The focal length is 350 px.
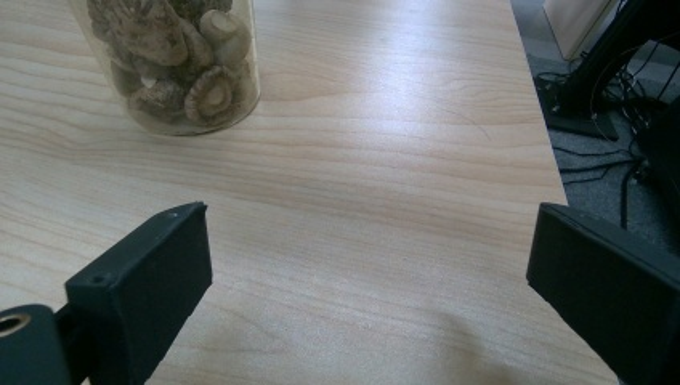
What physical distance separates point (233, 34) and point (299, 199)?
0.070m

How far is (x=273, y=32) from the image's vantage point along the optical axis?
0.212 metres

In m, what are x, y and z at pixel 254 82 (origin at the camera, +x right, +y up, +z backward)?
(-0.039, 0.052, -0.162)

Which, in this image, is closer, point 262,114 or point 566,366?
point 566,366

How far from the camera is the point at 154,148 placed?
0.147m

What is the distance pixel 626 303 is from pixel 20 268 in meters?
0.164

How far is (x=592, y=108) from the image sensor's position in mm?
1290

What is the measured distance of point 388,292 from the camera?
0.387 ft

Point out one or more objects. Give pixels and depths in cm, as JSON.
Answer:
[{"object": "floor", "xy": [595, 193], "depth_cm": 108.9}]

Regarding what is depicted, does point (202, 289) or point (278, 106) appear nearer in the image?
point (202, 289)

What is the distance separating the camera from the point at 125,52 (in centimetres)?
12.3

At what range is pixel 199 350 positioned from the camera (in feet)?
0.334

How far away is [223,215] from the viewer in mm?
130

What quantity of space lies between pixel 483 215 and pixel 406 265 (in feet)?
0.137

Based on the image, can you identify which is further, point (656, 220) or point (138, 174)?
point (656, 220)

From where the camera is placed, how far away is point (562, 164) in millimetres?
1154

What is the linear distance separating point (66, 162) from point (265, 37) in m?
0.125

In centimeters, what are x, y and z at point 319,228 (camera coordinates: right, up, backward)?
(-0.7, -1.3, -13.1)
